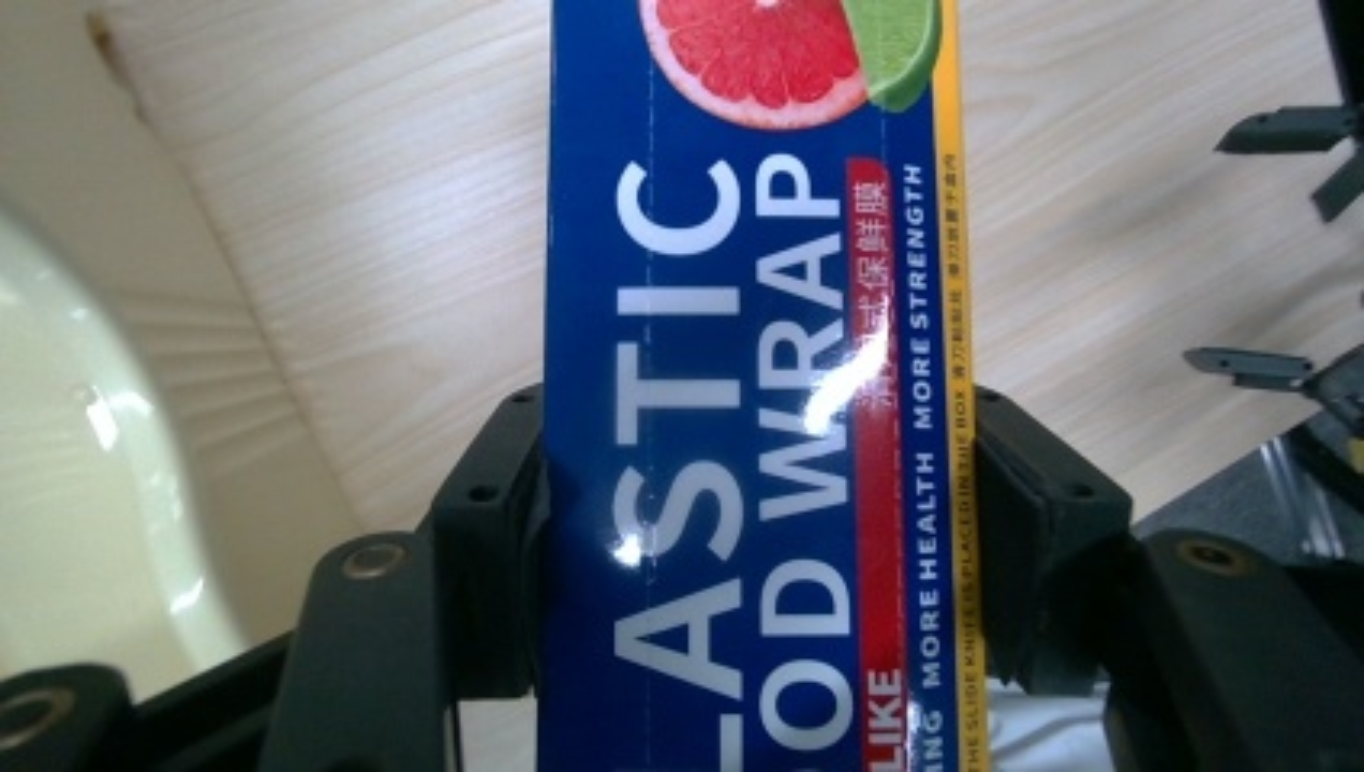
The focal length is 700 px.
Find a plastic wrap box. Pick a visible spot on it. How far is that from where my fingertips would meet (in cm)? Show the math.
Where the fingertips would meet: at (742, 432), depth ≈ 11.4 cm
Plastic wrap box: at (747, 400), depth ≈ 8.5 cm
Ahead = object depth − fingertip depth = 8.5 − 11.4 = -2.9 cm
Right of the fingertips ≈ -0.2 cm
Down from the fingertips ≈ -0.6 cm
Straight-line distance = √(ahead² + right² + down²) = √((-2.9)² + (-0.2)² + (-0.6)²) = 3.0 cm
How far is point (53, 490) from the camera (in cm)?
27.0
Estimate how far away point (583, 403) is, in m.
0.085
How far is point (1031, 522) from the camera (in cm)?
7.4
